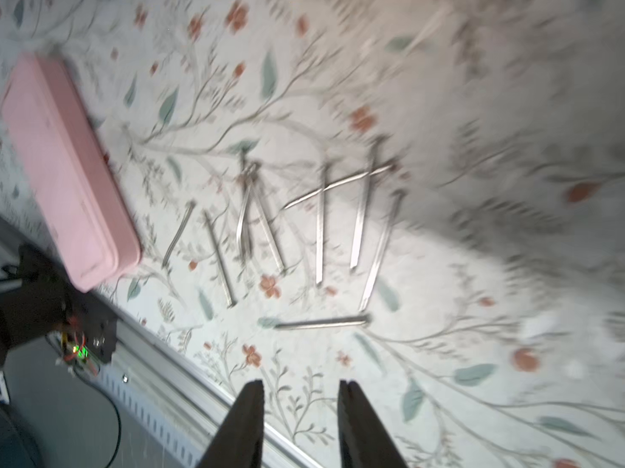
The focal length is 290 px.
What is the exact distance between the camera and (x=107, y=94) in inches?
9.74

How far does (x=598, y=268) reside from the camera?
0.13m

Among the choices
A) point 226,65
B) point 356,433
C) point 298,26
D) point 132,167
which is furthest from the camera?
point 132,167

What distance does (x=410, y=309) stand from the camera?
16.9 centimetres

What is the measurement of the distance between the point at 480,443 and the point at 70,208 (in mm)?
366

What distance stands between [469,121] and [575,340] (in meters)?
0.11

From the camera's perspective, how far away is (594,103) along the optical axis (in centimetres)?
12.0

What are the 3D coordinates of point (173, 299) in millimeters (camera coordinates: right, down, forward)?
(-130, 57, 263)

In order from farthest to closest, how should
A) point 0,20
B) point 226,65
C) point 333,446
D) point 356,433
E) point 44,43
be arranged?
point 0,20 > point 44,43 > point 333,446 > point 226,65 > point 356,433

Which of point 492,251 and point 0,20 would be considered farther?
point 0,20

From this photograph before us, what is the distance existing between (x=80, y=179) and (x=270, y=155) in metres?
0.19

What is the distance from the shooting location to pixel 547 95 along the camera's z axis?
125 millimetres

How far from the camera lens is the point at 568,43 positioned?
119 mm

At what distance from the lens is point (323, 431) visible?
0.705ft

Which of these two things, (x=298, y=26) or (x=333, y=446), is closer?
(x=298, y=26)

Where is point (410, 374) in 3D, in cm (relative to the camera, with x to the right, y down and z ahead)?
(6.0, 8.0, 17.7)

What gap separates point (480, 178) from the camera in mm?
142

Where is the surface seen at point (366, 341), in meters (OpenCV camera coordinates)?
(0.034, 0.065, 0.185)

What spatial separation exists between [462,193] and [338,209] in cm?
6.7

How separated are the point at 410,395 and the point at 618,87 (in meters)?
0.17

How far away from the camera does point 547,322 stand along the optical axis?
0.464 ft

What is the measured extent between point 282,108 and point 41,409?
0.63m

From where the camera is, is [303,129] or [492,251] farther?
[303,129]
